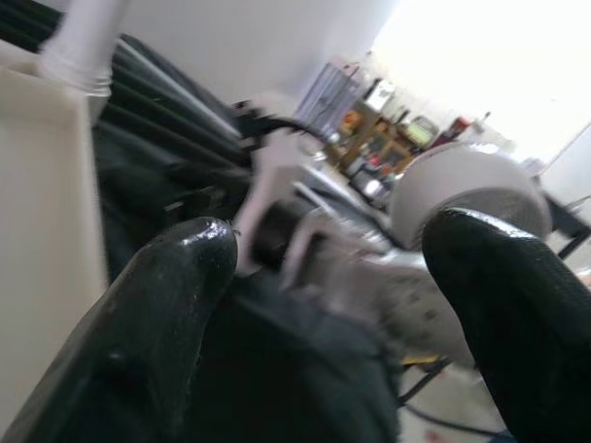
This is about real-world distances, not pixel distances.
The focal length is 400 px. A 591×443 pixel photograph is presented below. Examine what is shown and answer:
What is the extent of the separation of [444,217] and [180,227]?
0.061 meters

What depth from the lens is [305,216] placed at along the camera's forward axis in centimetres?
24.9

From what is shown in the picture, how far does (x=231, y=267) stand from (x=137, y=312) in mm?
37

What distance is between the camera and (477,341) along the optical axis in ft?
0.262

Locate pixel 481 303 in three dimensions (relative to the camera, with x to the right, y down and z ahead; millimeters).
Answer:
(37, 16, 79)

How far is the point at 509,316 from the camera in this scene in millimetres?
71

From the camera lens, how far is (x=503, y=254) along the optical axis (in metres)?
0.074

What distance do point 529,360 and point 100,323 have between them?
0.068 meters

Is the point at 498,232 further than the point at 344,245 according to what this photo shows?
No

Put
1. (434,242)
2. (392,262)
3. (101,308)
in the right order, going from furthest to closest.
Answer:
1. (392,262)
2. (434,242)
3. (101,308)

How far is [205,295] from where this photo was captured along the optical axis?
80 mm

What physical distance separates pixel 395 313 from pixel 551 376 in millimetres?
189

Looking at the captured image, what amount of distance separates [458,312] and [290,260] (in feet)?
0.529

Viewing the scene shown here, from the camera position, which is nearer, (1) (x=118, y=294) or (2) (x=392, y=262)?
(1) (x=118, y=294)

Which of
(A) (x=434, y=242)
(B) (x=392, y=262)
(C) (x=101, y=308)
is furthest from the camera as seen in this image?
(B) (x=392, y=262)

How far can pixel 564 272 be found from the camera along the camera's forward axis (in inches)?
2.69

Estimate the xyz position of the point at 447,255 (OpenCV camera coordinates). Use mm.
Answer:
(34, 7, 87)

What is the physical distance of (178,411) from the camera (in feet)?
0.217

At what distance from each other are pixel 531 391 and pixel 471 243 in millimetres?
28

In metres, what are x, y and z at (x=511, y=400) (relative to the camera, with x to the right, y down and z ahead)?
(0.038, 0.031, 0.069)

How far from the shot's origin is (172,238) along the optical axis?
79 millimetres

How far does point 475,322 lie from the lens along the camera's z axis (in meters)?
0.081

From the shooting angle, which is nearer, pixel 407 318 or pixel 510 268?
pixel 510 268
